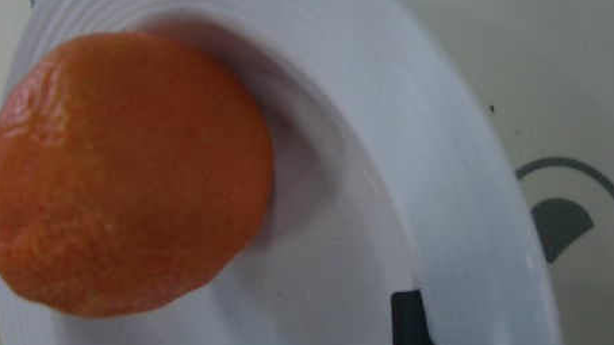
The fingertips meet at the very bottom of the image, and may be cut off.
**Question:** Along the gripper frame's vertical axis, how far is the white round plate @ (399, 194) from where the gripper points?
**Answer:** A correction of 1.7 inches up.

**Question:** need to line up on the orange, how much each way
**Answer:** Jog 2.8 inches left and 1.8 inches up.

